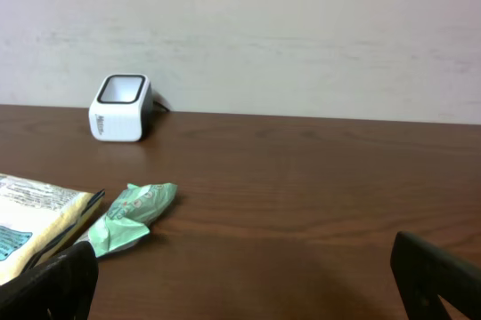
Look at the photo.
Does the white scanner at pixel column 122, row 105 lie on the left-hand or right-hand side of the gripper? left
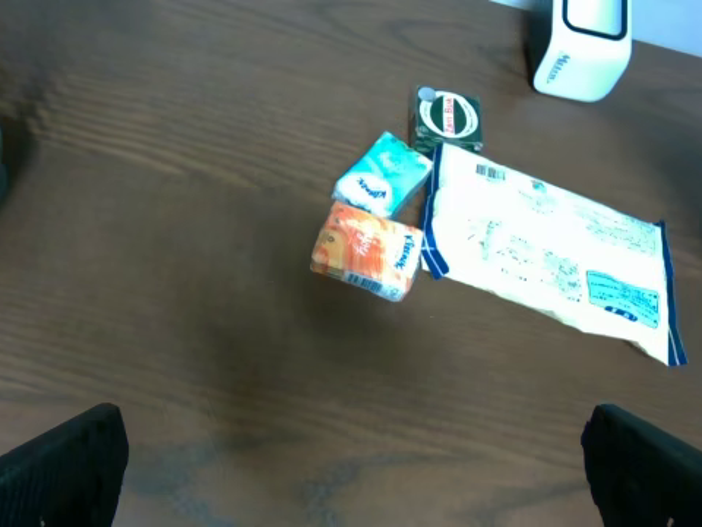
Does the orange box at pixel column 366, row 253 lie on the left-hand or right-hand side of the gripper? right
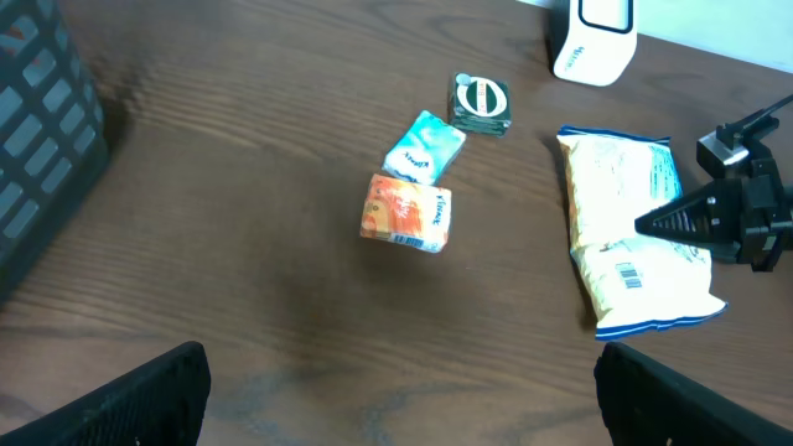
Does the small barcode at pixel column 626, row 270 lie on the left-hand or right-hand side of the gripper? right
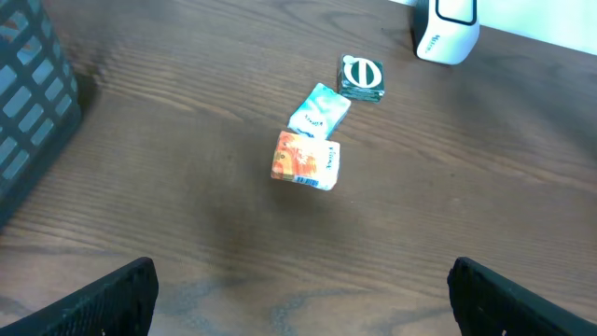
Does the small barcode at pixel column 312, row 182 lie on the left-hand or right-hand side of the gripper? right
